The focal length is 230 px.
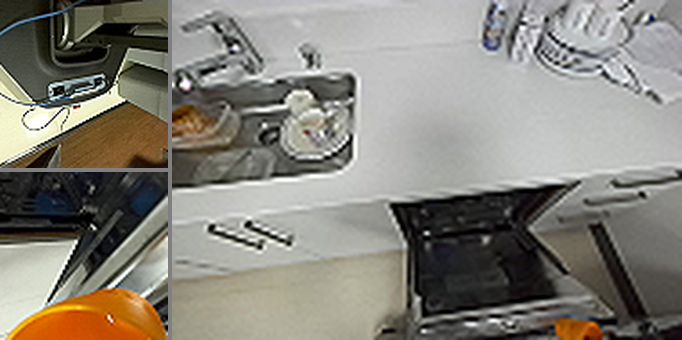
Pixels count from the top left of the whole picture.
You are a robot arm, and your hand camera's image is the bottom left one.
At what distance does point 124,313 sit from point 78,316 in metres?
0.041

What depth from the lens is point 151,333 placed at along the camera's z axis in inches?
3.76

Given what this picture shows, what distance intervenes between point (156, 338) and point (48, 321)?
0.198 ft

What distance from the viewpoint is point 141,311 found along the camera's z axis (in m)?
0.121

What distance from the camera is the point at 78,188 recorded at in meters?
0.932

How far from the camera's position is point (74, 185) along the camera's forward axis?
3.055ft

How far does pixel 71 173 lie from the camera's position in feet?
3.145

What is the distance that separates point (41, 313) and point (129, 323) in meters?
0.045

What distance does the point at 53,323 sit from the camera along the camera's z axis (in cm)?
13.3

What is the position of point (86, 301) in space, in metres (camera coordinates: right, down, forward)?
(0.002, 0.022, 0.113)

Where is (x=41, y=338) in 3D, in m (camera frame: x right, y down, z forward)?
(-0.023, 0.046, 0.131)

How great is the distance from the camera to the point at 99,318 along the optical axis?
0.496ft

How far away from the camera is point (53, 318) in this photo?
0.426ft

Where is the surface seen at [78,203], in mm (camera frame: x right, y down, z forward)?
(-16, -203, 897)

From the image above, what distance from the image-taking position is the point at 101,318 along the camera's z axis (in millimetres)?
150
